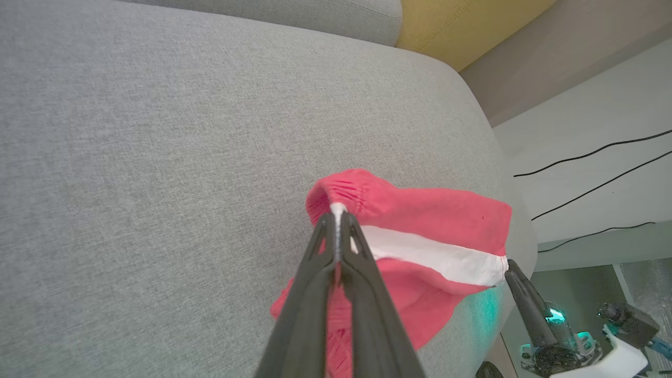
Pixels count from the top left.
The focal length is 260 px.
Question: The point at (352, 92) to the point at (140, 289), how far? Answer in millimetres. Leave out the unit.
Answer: 319

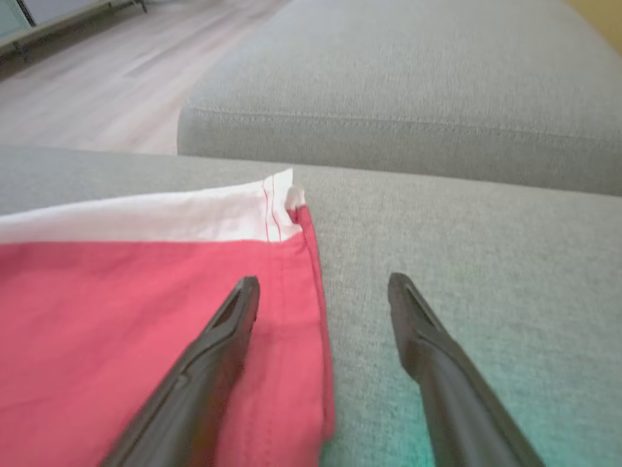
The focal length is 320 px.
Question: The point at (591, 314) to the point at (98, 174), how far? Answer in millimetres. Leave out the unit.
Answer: 284

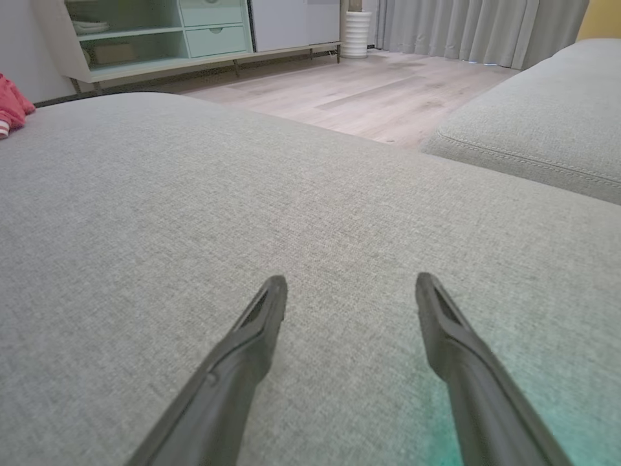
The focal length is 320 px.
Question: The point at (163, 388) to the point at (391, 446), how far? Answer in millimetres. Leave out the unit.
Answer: 71

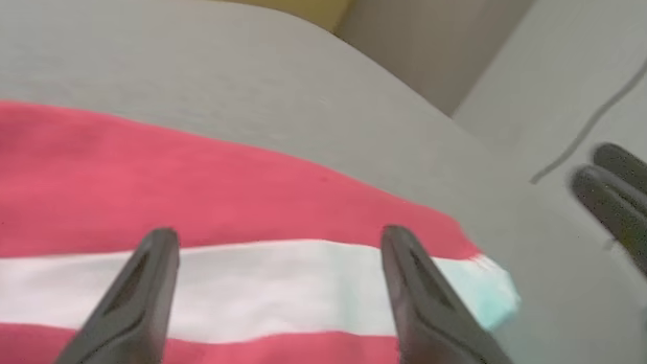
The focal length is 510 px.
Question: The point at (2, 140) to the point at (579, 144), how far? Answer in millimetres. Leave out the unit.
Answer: 681

